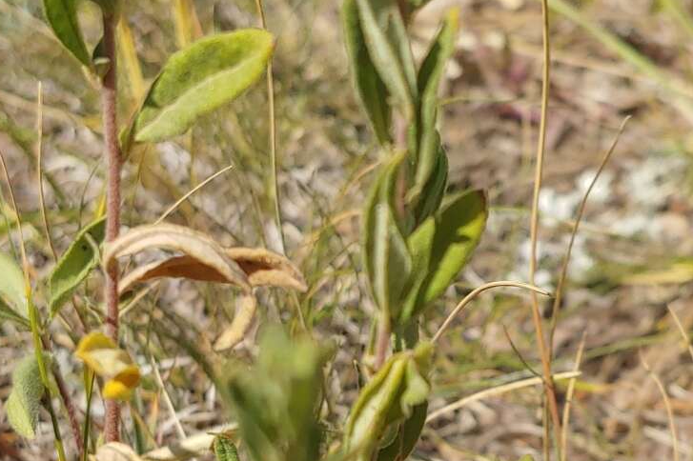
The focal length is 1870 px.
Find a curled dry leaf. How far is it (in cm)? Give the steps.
Position in the image: (201, 260)
Edges: (105, 247), (306, 284)
Apparent span = √((306 - 105)² + (284 - 247)²) = 204 px
True span ≈ 3.7 cm
Distance from the camera = focal length · true span / apparent span = 1870 · 3.7 / 204 = 33.9 cm
